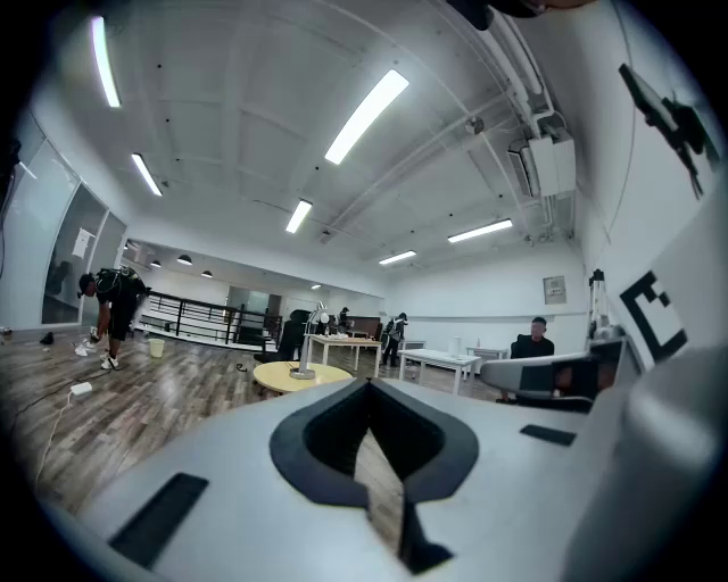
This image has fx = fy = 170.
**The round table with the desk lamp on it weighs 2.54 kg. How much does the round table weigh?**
2.54 kg

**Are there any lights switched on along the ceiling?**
Yes, several long ceiling lights are on.

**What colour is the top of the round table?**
Yellow

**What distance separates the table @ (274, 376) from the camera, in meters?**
0.85 meters.

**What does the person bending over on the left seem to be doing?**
Handling something near the floor

